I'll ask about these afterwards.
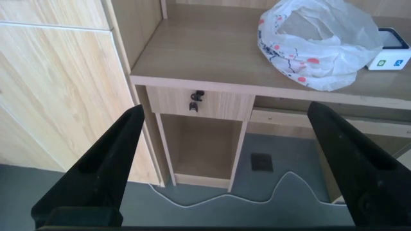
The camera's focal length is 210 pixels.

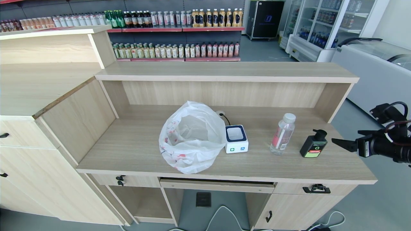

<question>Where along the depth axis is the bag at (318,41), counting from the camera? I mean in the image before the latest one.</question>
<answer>It's about 47 centimetres away.</answer>
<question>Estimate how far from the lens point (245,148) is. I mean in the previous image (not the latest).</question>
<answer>About 113 centimetres.</answer>
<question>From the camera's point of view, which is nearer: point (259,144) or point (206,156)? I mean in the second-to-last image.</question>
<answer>It looks like point (206,156) is nearer.</answer>
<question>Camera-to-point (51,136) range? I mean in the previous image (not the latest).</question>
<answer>Close to 73 centimetres.</answer>
